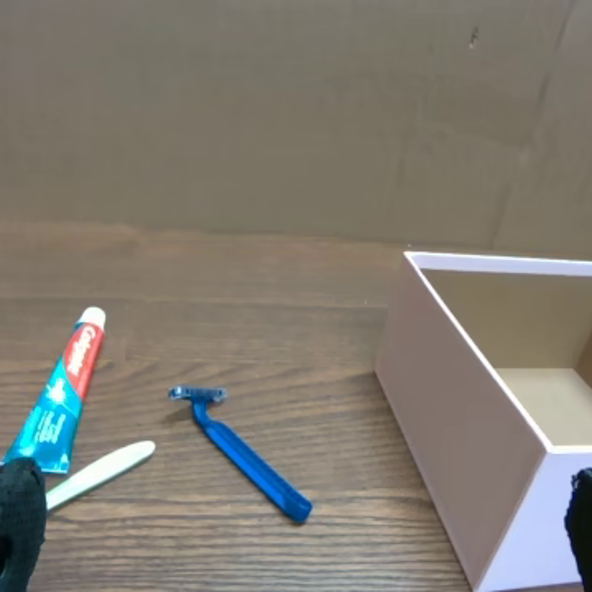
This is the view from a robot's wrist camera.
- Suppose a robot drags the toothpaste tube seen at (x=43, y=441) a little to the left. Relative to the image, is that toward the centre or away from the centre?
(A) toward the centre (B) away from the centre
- B
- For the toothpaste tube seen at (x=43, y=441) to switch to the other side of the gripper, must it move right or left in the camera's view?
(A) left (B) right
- B
